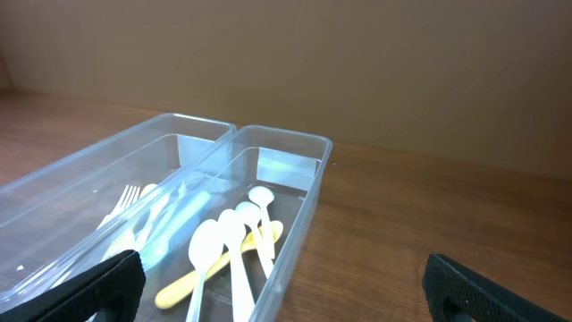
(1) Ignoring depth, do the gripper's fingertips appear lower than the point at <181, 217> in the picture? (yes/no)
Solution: yes
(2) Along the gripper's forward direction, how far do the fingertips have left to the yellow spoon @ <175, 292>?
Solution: 12.3 cm
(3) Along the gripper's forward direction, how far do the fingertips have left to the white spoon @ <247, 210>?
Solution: 25.3 cm
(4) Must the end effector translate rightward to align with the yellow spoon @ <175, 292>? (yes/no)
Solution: no
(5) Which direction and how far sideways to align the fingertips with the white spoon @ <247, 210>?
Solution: left: 5.0 cm
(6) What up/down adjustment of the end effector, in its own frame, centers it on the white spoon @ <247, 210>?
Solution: down: 15.2 cm
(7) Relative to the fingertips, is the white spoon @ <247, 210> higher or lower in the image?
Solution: higher
